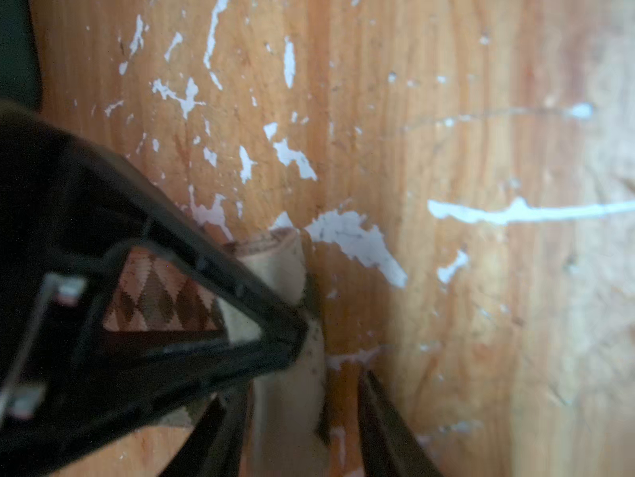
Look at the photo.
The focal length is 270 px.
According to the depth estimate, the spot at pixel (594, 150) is 6.6 cm from the camera.
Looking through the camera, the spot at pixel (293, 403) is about 9.6 cm away.
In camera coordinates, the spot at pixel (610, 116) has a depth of 6.4 cm.
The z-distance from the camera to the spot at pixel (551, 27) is 6.6 cm.
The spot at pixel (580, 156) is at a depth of 6.7 cm.
